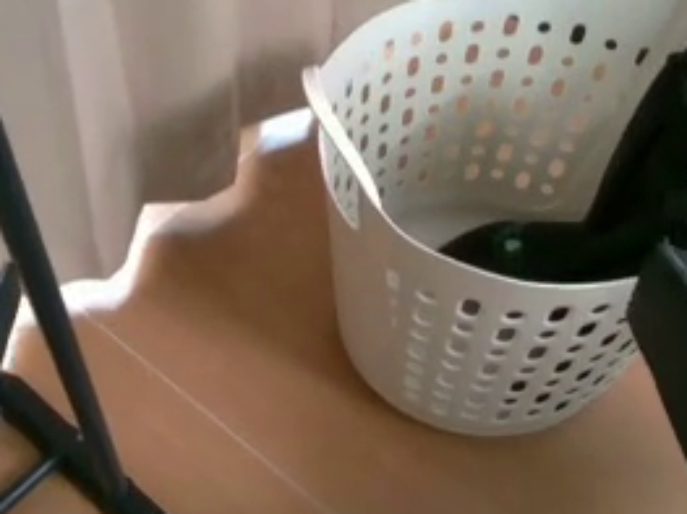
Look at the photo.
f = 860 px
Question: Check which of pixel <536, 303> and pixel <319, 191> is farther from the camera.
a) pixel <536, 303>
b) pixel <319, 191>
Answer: b) pixel <319, 191>

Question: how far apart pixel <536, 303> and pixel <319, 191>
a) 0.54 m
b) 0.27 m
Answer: a) 0.54 m

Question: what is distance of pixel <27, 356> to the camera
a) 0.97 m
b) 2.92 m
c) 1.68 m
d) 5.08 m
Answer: a) 0.97 m

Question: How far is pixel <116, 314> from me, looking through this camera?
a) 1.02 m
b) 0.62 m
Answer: a) 1.02 m

